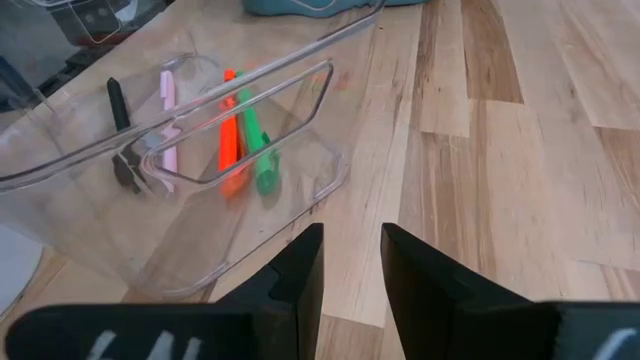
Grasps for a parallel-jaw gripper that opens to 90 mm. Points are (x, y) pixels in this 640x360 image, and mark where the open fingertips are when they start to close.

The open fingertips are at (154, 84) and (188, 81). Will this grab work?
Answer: Yes

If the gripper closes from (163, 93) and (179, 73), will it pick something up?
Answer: No

